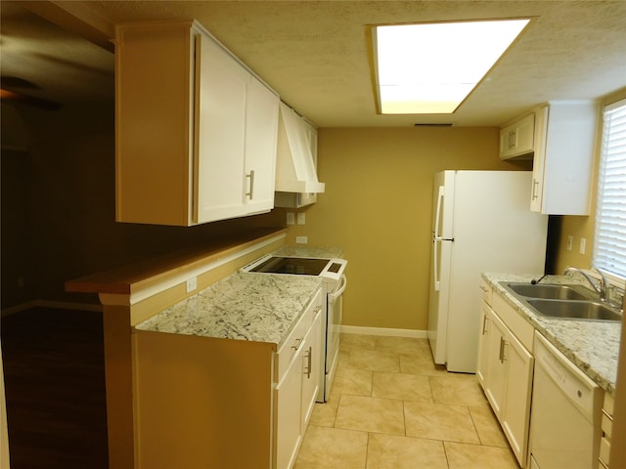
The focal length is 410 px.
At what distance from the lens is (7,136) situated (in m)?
4.52

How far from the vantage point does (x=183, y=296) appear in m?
2.22

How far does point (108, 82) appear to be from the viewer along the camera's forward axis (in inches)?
127

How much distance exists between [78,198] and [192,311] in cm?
355

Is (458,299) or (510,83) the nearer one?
(510,83)

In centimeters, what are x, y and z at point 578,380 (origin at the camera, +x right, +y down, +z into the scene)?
(108, 59, 165)

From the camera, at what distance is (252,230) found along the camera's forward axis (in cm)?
409

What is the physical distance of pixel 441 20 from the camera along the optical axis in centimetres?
158

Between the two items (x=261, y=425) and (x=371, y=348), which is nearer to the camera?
(x=261, y=425)

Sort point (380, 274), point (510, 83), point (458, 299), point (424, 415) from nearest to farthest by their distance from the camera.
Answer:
point (510, 83), point (424, 415), point (458, 299), point (380, 274)

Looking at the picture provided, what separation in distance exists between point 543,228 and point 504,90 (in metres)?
1.29

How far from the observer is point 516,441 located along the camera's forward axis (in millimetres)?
2326

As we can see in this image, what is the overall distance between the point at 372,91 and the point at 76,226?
3.93 metres

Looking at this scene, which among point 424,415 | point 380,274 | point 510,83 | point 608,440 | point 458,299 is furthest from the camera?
point 380,274

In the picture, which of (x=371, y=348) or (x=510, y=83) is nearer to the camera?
(x=510, y=83)

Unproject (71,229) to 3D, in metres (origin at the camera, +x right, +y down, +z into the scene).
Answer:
(-2.86, -0.06, 4.82)

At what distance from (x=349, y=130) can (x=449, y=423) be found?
112 inches

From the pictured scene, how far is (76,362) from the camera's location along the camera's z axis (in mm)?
3535

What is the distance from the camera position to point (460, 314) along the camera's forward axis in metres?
3.50

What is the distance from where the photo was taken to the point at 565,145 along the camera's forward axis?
2916 mm

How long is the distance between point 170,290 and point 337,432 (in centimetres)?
146

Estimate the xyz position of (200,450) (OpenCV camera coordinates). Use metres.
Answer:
(-0.50, 0.95, 1.79)

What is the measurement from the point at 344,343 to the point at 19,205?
13.4 feet
